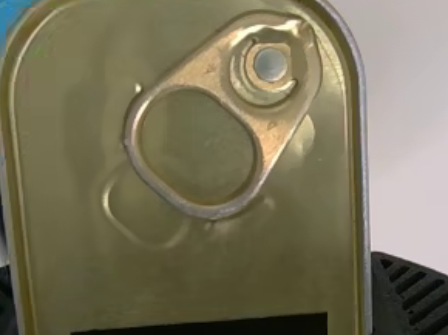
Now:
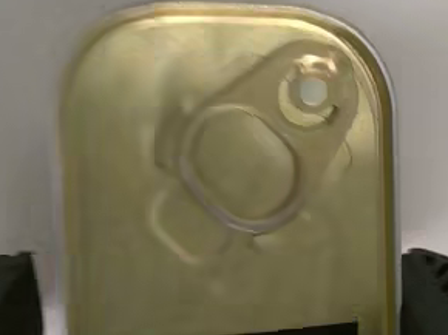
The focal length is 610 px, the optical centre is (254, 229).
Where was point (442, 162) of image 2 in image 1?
out of view
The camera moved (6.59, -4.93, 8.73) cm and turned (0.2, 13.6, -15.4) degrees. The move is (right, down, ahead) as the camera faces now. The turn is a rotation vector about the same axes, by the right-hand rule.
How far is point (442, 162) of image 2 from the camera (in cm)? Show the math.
Same point in image 1: out of view, so can't triangulate
Estimated depth ≈ 15.4 cm
